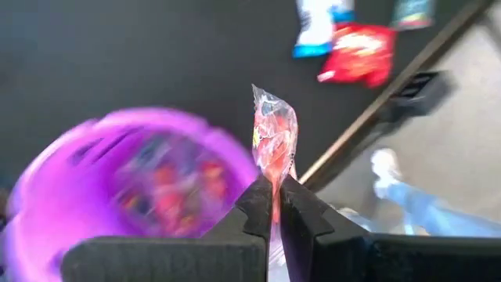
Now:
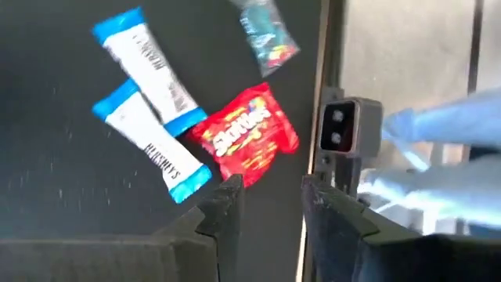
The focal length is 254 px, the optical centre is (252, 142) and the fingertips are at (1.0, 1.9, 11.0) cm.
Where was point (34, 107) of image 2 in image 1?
out of view
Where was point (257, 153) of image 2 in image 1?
[358, 63]
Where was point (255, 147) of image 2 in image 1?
[360, 59]
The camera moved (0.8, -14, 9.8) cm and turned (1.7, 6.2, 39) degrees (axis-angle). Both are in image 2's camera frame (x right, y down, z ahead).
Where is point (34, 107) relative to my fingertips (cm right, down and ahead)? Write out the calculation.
Match in image 1: out of view, so can't triangulate
Depth by eye ≈ 17.3 cm
Right of the camera ≈ -15.0 cm
Down from the camera ≈ -2.4 cm
From the fingertips = (right, down, depth) - fingertips = (-15.0, -2.4, 17.3) - (1.0, 1.9, 11.0) = (-16.0, -4.3, 6.3) cm
Would the fingertips close on that exact spot? no
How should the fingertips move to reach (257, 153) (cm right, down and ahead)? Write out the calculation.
Match in image 1: (358, 63)
Lens distortion: small
Without the rotation = (358, 63) rotated by (-1.7, -6.2, -39) degrees = (261, 34)
Parallax in y = 34 - 153 = -119 px
Pixels from centre = 34 - 142 = -108 px
Depth = (focal length · move down - pixels from centre · move ahead) / parallax = (254 · (-14) - (-108) · 9.8) / (-119) = (-3556 - (-1058.4)) / (-119) = -2497.6 / (-119) = 21.0 cm
Right of the camera = (x - centre x) · depth / focal length = (257 - 252) · 21.0 / 254 = 0.4 cm
Down from the camera = (y - centre y) · depth / focal length = (153 - 142) · 21.0 / 254 = 0.9 cm
From the fingertips = (right, down, depth) - fingertips = (0.4, 0.9, 21.0) - (1.0, 1.9, 11.0) = (-0.6, -1.0, 10.0) cm
Would the fingertips close on that exact spot? no
